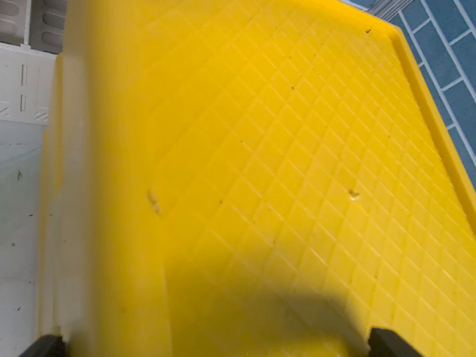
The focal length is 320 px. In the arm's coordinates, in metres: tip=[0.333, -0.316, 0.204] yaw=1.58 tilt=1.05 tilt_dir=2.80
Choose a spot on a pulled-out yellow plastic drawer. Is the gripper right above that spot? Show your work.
Pulled-out yellow plastic drawer: pixel (261, 216)
Going straight down, the gripper lands at: (214, 337)
Offset right in the picture ≈ 0.000 m
Offset up in the picture ≈ 0.028 m
Picture right, in the arm's axes = (cos(yaw), sin(yaw)) = (cos(1.58), sin(1.58)) = (-0.009, 1.000)
Picture up, in the arm's axes = (-sin(yaw), cos(yaw)) = (-1.000, -0.009)
Move = offset right × picture right + offset up × picture up = 0.000 × (-0.009, 1.000) + 0.028 × (-1.000, -0.009) = (-0.028, 0.000) m
Target = tip + move = (0.333, -0.316) + (-0.028, 0.000) = (0.305, -0.316) m
Length of the move = √((-0.028)² + 0.000²) = 0.028 m
Lined up (within 0.02 m)? 0.028 ≥ 0.02, so no
